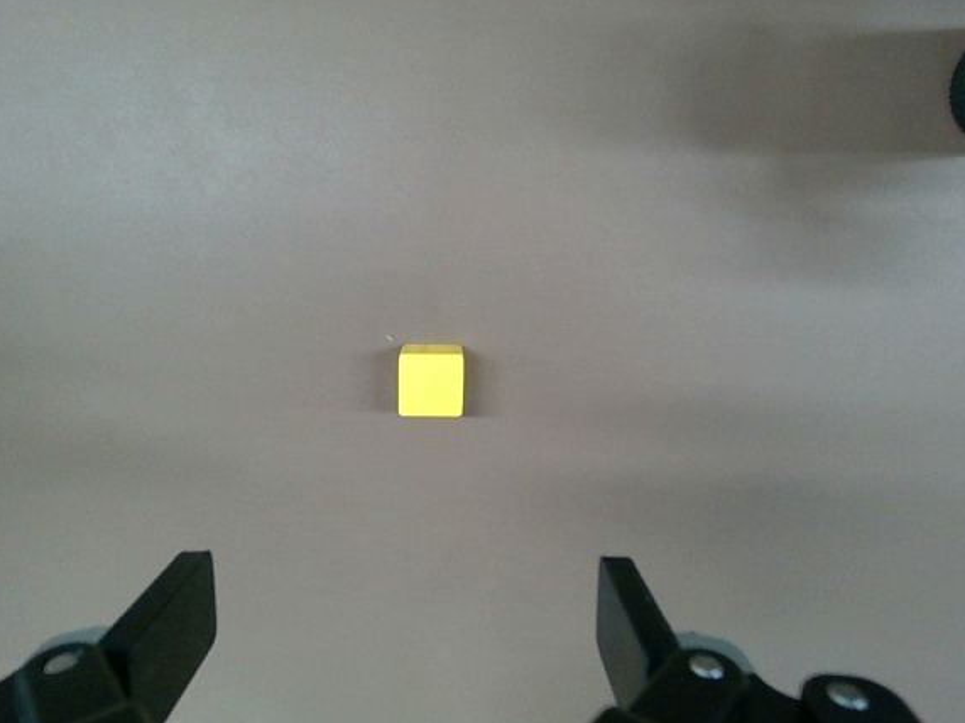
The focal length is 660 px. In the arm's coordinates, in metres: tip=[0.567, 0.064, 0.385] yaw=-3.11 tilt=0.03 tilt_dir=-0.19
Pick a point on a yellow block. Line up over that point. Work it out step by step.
Yellow block: at (430, 367)
Spot straight below the gripper: (452, 365)
Offset right in the picture ≈ -0.017 m
Offset up in the picture ≈ -0.001 m
Picture right, in the arm's axes = (cos(yaw), sin(yaw)) = (cos(-3.11), sin(-3.11)) = (-1.000, -0.032)
Picture up, in the arm's axes = (-sin(yaw), cos(yaw)) = (0.032, -1.000)
Move = offset right × picture right + offset up × picture up = -0.017 × (-1.000, -0.032) + (-0.001) × (0.032, -1.000) = (0.017, 0.002) m
Target = tip + move = (0.567, 0.064) + (0.017, 0.002) = (0.584, 0.066) m
Length of the move = √(0.017² + 0.002²) = 0.017 m
Lined up before moving (within 0.02 m)? 0.017 < 0.02, so yes
